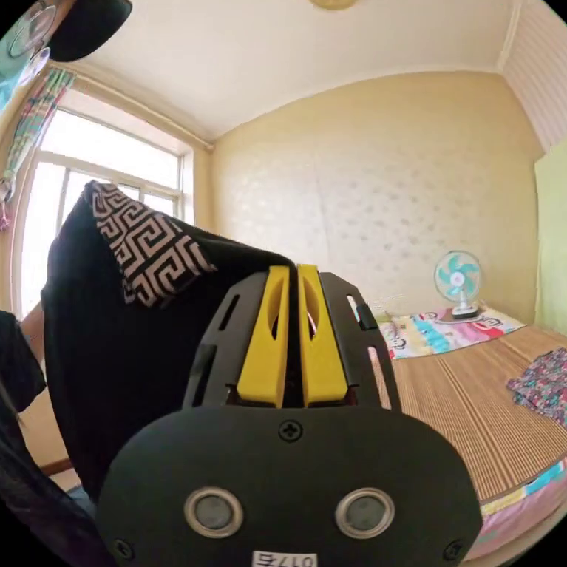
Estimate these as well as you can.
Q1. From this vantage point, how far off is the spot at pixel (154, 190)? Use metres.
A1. Around 2.291 metres.

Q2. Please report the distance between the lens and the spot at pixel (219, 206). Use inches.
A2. Around 112.6 inches.

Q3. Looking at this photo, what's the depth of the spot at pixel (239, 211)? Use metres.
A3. Around 2.713 metres.

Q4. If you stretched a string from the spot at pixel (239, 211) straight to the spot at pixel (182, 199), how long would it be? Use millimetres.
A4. Around 923 millimetres.

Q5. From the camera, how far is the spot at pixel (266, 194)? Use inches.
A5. Around 98.4 inches.

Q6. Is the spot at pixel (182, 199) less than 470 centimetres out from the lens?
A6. Yep.

